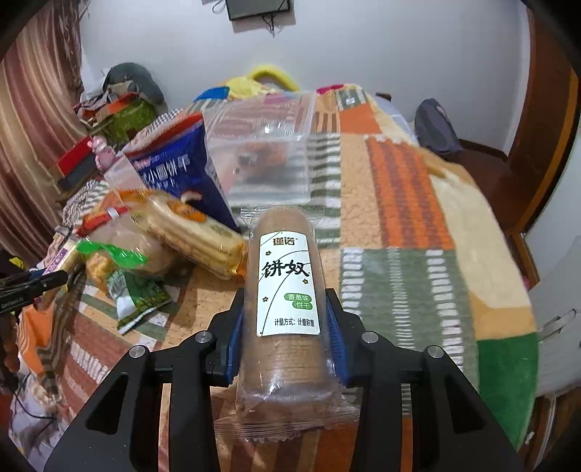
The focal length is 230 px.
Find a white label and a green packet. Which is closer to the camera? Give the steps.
White label: at (285, 287), depth: about 9.6 cm
Green packet: at (134, 298), depth: about 14.5 cm
Depths: 9.6 < 14.5
Closer: white label
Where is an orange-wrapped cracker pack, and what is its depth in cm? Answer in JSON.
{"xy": [193, 232], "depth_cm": 13.0}
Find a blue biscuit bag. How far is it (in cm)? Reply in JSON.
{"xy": [178, 171], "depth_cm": 14.9}
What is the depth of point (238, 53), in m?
1.104
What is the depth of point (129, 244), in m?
0.117
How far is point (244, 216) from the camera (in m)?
0.213
